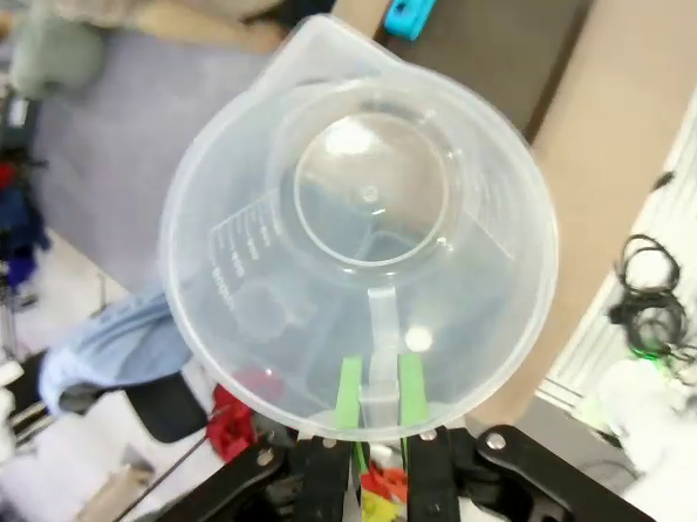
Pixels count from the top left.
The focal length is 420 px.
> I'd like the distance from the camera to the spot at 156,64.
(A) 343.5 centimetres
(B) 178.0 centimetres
(B)
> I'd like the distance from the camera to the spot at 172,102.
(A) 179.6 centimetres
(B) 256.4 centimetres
(A)
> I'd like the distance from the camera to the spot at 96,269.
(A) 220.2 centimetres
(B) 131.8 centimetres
(A)
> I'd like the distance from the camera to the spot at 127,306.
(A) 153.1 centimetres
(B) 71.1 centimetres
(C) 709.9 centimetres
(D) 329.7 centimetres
(A)
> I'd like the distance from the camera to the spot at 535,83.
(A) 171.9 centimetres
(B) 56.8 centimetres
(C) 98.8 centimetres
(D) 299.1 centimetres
(B)
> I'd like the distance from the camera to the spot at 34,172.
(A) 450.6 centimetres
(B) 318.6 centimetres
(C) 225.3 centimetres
(C)
